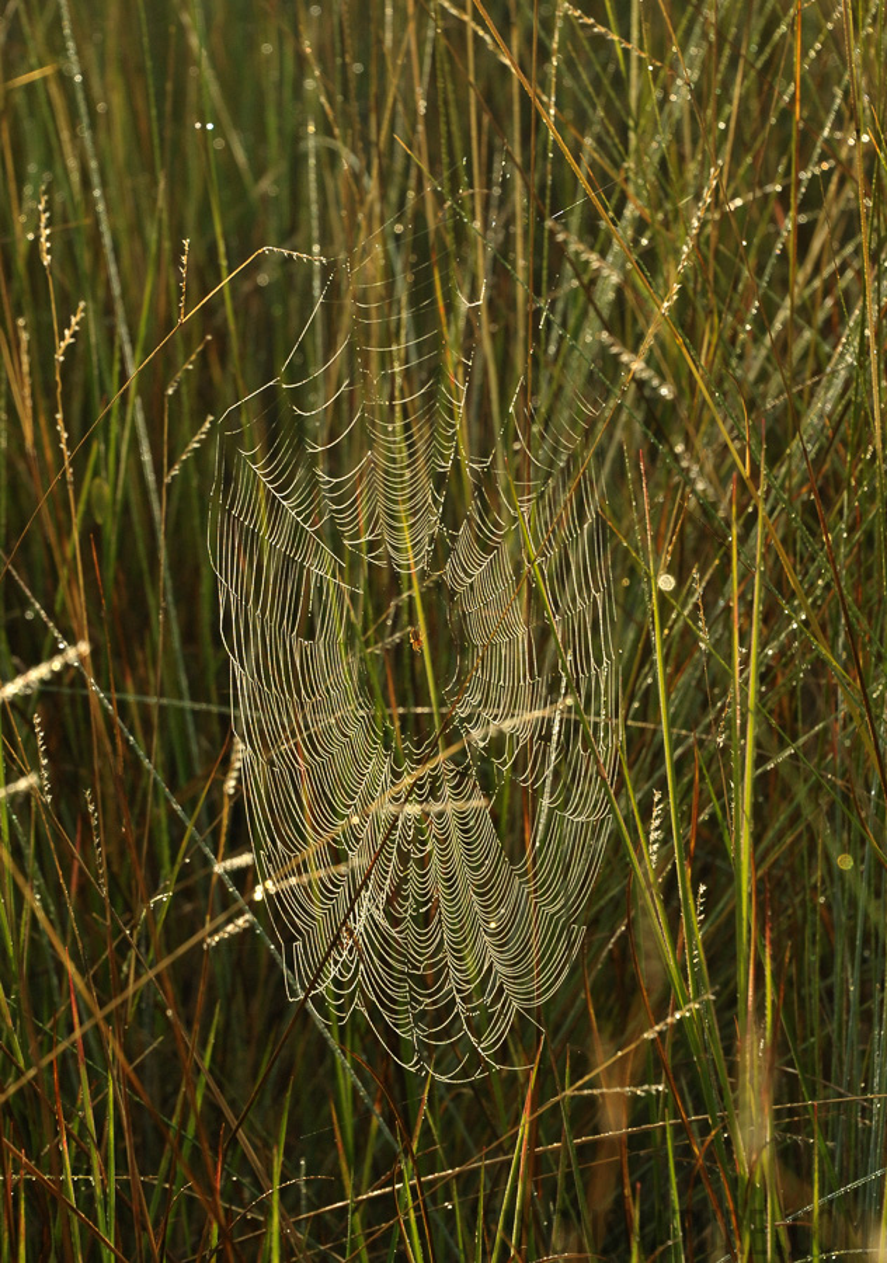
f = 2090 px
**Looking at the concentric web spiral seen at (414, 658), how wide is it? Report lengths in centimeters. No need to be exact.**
~14 cm

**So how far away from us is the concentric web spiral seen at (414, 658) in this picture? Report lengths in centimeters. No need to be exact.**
~78 cm

